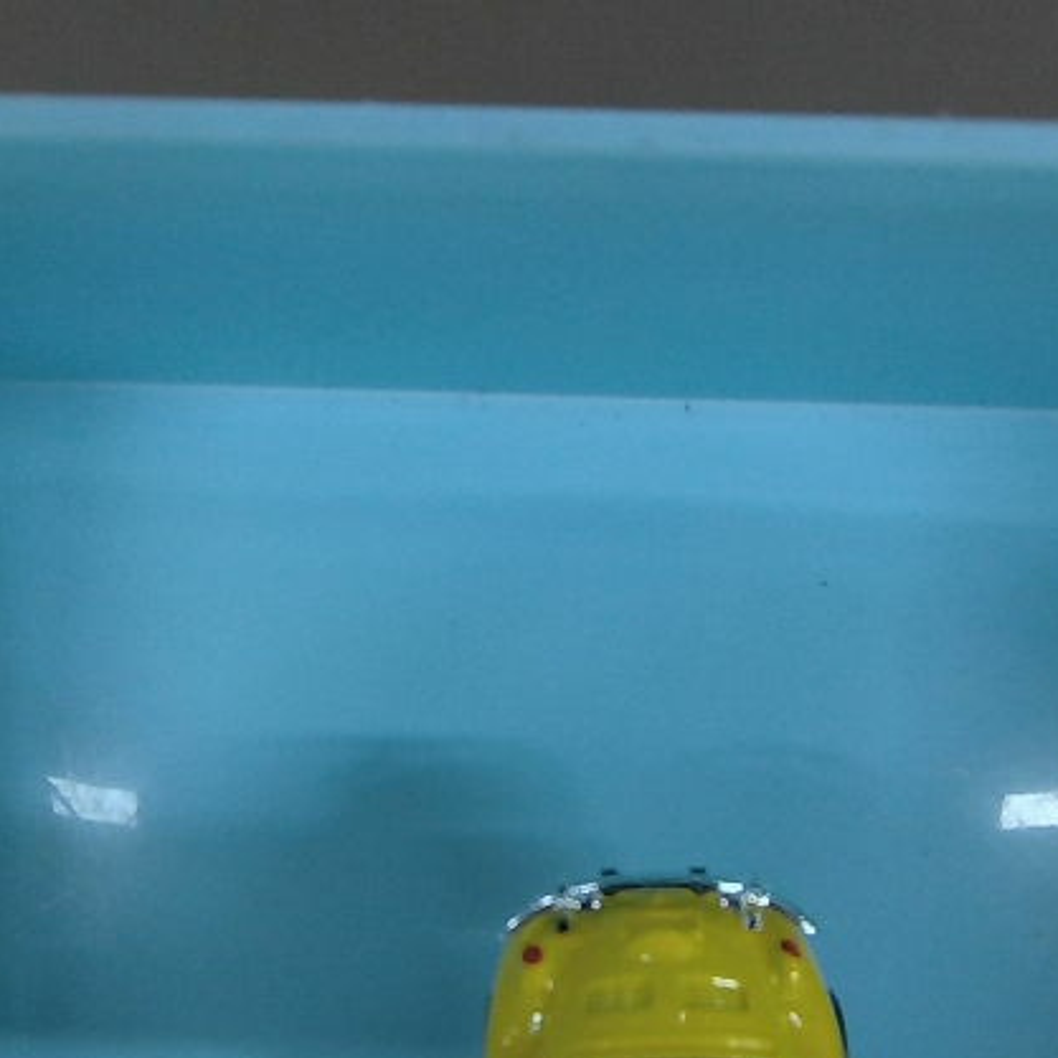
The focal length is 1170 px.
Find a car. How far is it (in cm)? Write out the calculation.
Location: (668, 1026)
Opposite edges: (488, 1044), (846, 1044)
Apparent span = 846 - 488 = 358 px
Physical span ≈ 4.4 cm
Distance from the camera = focal length × physical span / apparent span = 1170 × 4.4 / 358 = 14.4 cm
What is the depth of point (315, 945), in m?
0.22
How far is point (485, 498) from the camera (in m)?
0.22
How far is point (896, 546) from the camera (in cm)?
21.7
